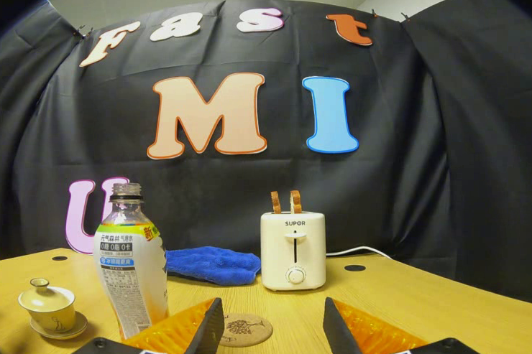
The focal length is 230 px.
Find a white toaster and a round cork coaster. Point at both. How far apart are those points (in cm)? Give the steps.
White toaster: pixel (292, 231), depth ≈ 50.0 cm
Round cork coaster: pixel (247, 328), depth ≈ 31.8 cm
Difference across the image ≈ 17.6 cm
Depth difference = 50.0 − 31.8 = 18.2 cm
Distance = √(difference across the image² + depth difference²) = √(17.6² + 18.2²) = 25.3 cm
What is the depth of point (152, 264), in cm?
19.5
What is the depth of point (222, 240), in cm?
80.3
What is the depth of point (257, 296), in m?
0.466
